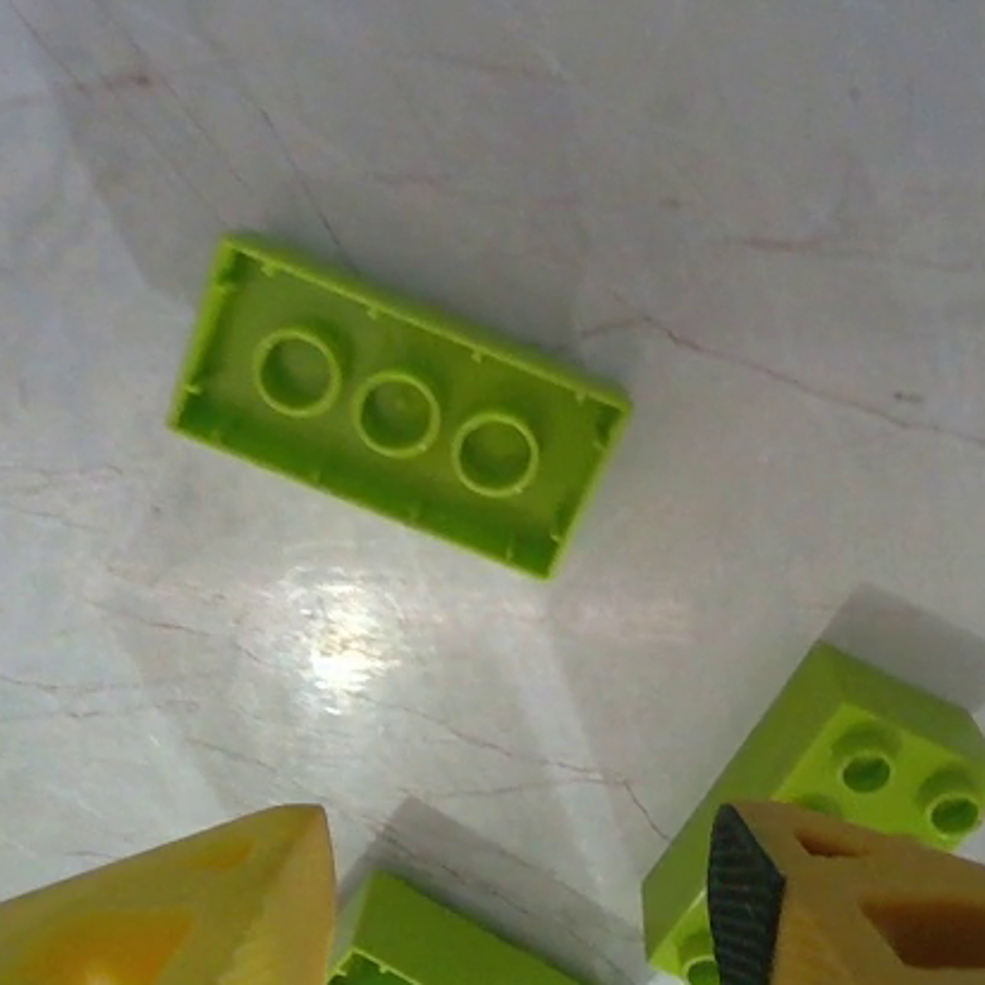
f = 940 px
Does the lime-green lego near column 323, row 378 measure less than 0.5 in from side to side?
1: No
2: Yes
-> 1
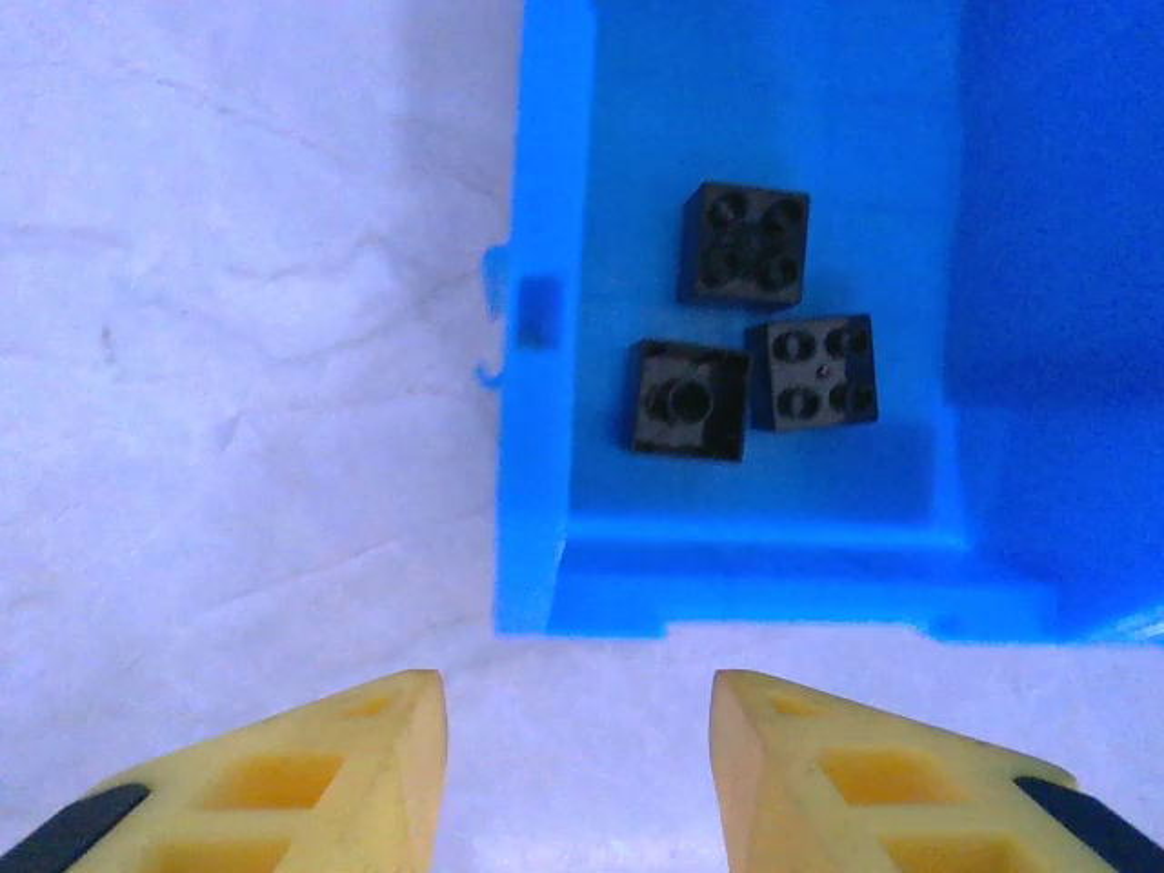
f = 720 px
Does the black square lego near column 693, row 386 measure less than 2 in from side to side?
1: No
2: Yes
-> 2
